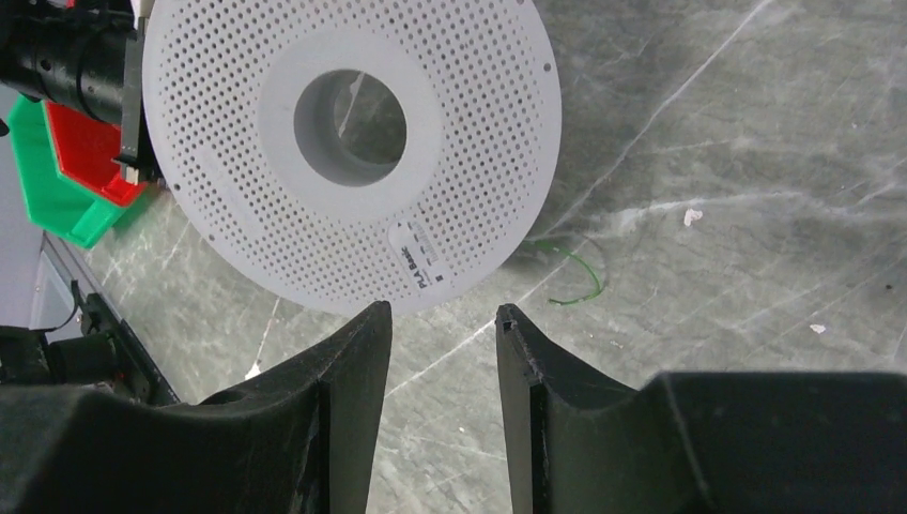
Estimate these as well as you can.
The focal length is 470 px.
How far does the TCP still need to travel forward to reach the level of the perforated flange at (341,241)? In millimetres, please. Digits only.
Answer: 78
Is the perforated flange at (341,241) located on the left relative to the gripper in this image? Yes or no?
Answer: yes
